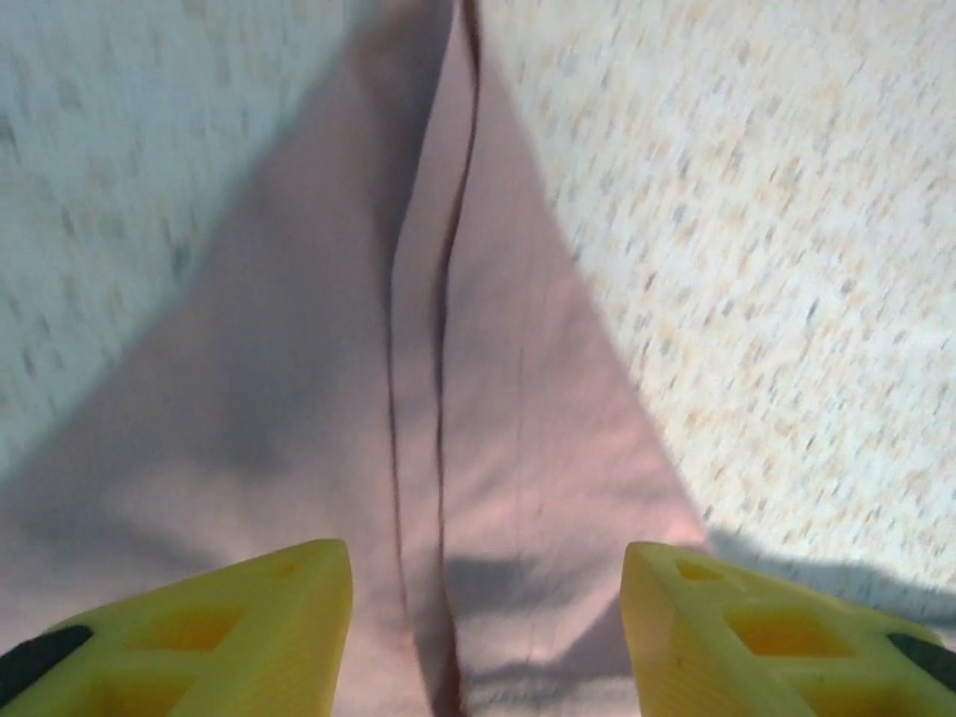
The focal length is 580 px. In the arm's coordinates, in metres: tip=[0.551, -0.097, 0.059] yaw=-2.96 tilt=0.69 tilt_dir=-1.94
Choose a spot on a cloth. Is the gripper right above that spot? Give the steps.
Cloth: at (383, 372)
Going straight down, the gripper lands at: (413, 526)
Error right in the picture ≈ -0.008 m
Error up in the picture ≈ 0.035 m
Picture right, in the arm's axes = (cos(yaw), sin(yaw)) = (cos(-2.96), sin(-2.96)) = (-0.984, -0.181)
Picture up, in the arm's axes = (-sin(yaw), cos(yaw)) = (0.181, -0.984)
Move = error right × picture right + error up × picture up = -0.008 × (-0.984, -0.181) + 0.035 × (0.181, -0.984) = (0.014, -0.033) m
Target = tip + move = (0.551, -0.097) + (0.014, -0.033) = (0.565, -0.130) m
Length of the move = √(0.014² + (-0.033)²) = 0.036 m
Lined up (within 0.02 m)? 0.036 ≥ 0.02, so no
